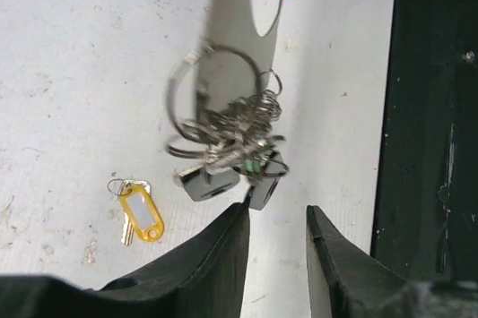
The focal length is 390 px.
If the camera panned left, would the yellow tag @ (136,214)'s distance from the centre of the view grow? no
If you stood where the camera is, facing the same way, which way, left or right, would you turn your head to look straight at the yellow tag @ (136,214)? left
